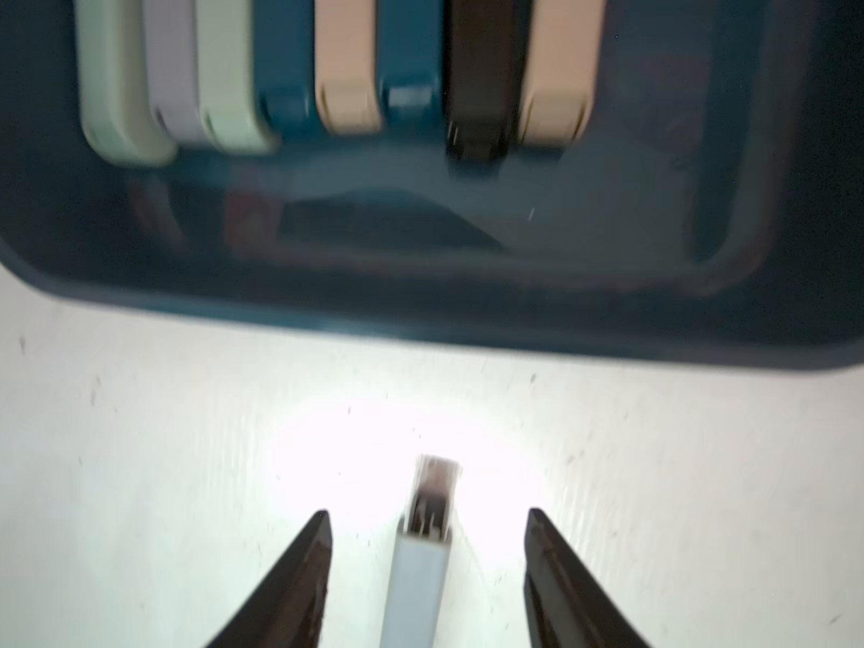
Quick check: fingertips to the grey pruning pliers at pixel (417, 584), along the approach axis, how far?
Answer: It's 4.2 cm.
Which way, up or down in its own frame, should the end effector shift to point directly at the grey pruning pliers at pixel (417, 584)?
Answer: It's down.
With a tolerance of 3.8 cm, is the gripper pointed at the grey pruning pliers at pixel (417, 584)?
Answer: no
